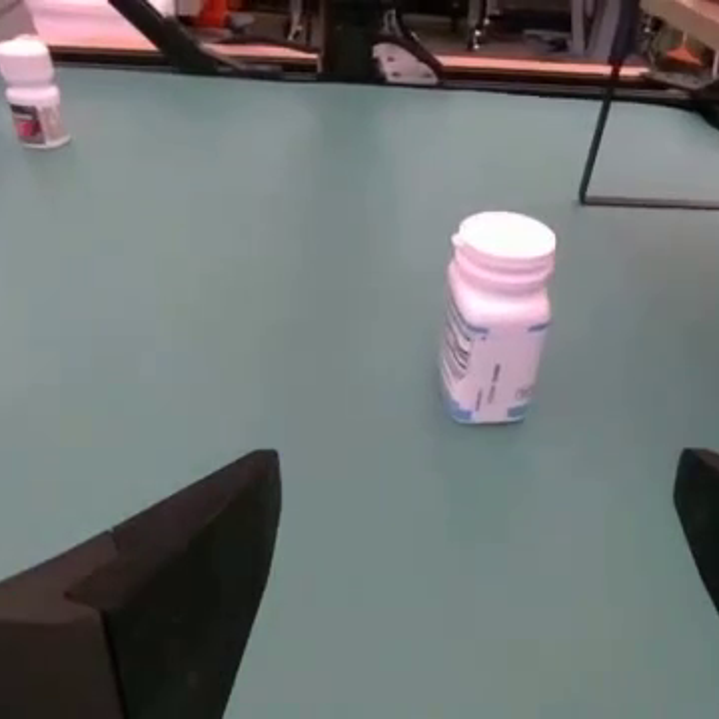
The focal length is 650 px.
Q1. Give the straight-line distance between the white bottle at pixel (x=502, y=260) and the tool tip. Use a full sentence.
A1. The Euclidean distance from the gripper fingertips to the white bottle at pixel (x=502, y=260) is 0.149 metres.

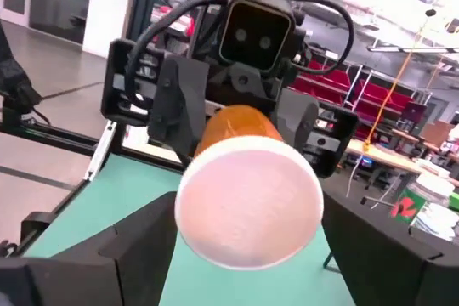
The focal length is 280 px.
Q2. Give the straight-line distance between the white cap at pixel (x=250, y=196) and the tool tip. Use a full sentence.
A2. The Euclidean distance from the gripper fingertips to the white cap at pixel (x=250, y=196) is 0.027 metres.

